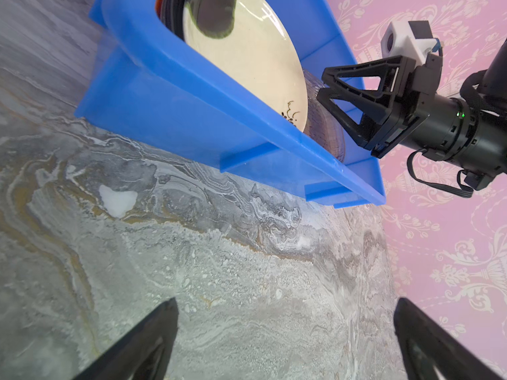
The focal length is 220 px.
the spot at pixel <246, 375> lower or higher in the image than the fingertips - lower
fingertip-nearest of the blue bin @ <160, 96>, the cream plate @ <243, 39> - the blue bin
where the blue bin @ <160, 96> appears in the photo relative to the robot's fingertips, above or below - above
